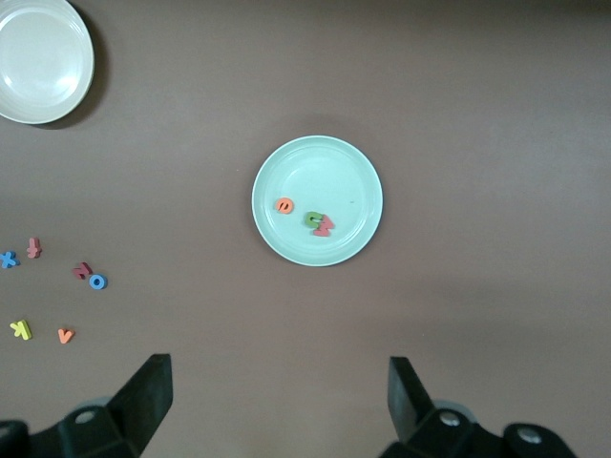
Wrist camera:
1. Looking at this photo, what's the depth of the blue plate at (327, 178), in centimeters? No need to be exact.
58 centimeters
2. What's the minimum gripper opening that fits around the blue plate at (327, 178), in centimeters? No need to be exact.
20 centimeters
